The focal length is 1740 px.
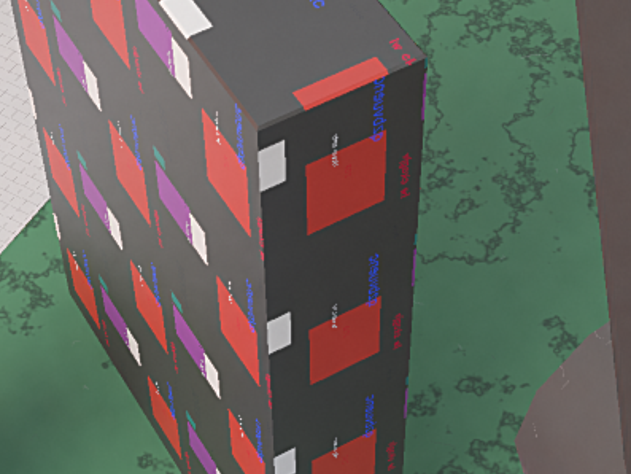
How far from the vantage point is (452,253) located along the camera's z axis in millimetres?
755

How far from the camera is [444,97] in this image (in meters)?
0.813

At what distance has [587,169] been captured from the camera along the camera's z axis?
2.574 feet

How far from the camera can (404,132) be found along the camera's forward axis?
45.8 centimetres

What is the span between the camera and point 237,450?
0.584 m

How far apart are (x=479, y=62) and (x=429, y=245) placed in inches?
4.46

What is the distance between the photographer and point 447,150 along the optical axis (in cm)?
79.2

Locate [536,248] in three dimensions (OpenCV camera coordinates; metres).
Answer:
(0.096, 0.005, 0.757)

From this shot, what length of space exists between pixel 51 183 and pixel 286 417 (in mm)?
191

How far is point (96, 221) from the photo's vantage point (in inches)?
24.97

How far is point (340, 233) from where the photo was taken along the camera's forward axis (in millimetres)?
475

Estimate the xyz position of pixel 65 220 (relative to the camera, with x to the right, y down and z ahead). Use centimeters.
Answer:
(-9.8, -0.7, 68.3)
